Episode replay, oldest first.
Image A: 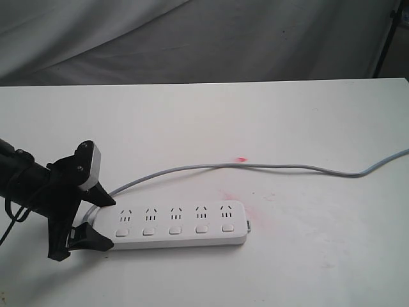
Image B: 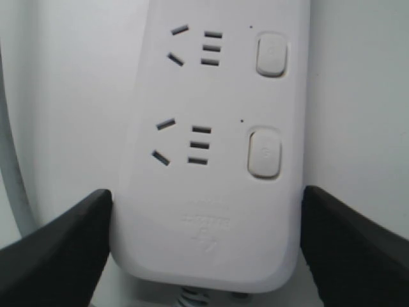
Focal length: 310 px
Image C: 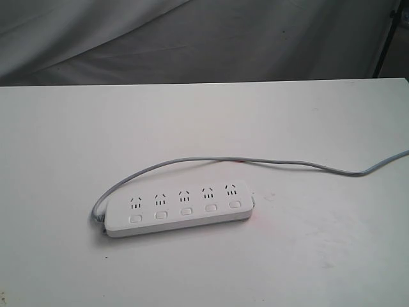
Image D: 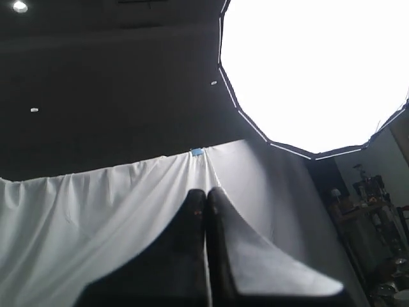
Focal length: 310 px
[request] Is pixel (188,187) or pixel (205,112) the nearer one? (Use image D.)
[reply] Pixel (188,187).
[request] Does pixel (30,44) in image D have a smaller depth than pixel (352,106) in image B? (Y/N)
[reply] N.
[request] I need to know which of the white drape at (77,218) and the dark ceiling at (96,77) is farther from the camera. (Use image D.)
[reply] The dark ceiling.
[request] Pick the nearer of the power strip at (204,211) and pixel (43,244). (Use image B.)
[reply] Pixel (43,244).
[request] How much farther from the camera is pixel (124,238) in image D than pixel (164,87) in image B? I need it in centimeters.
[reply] 106.3 cm.
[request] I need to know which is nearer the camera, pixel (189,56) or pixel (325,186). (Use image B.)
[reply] Pixel (189,56).
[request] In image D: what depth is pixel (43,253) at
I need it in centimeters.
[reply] 106.5 cm.
